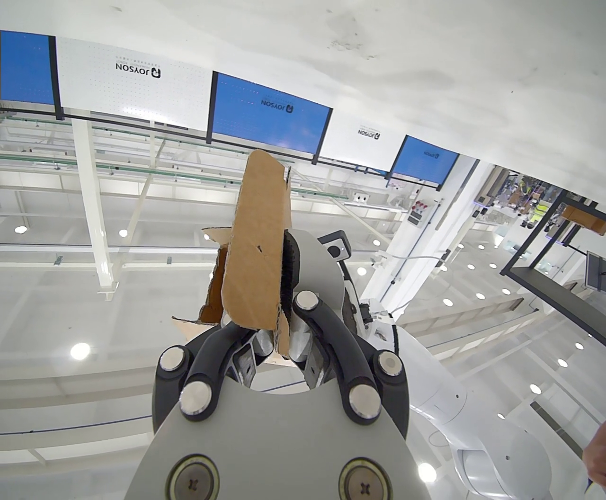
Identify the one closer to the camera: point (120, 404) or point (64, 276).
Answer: point (120, 404)
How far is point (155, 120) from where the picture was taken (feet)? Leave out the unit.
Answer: 6.9
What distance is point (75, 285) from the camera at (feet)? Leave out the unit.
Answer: 11.0
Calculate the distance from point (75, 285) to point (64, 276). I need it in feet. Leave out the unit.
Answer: 0.8
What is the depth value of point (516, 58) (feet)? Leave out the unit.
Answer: 0.2
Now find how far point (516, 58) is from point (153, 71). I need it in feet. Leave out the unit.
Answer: 8.3
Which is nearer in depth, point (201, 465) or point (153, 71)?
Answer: point (201, 465)
